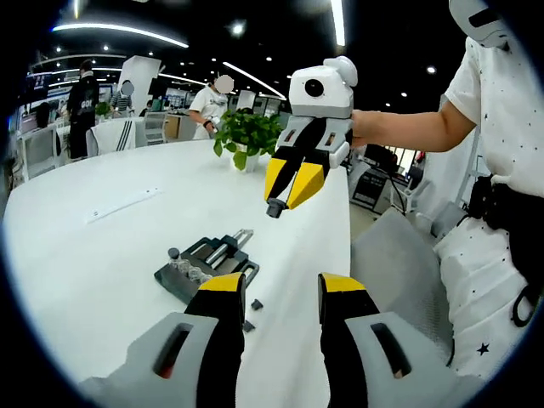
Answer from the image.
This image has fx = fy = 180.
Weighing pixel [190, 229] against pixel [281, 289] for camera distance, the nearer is pixel [281, 289].
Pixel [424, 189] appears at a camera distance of 198.8 cm.
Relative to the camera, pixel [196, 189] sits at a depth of 55.6 cm.
